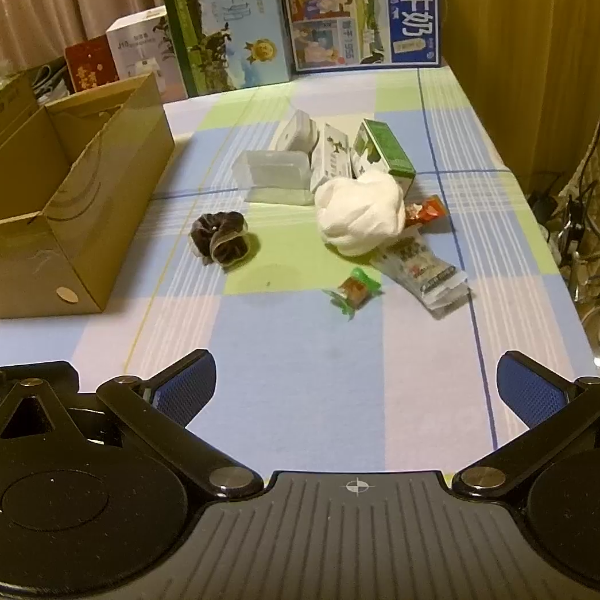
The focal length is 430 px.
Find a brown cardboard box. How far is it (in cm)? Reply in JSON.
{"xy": [40, 230], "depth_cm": 29.7}
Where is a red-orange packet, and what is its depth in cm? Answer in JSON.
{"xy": [432, 209], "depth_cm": 41.3}
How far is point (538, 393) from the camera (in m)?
0.099
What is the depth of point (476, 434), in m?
0.269
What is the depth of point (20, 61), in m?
1.440
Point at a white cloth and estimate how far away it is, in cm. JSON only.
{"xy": [359, 215], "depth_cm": 37.3}
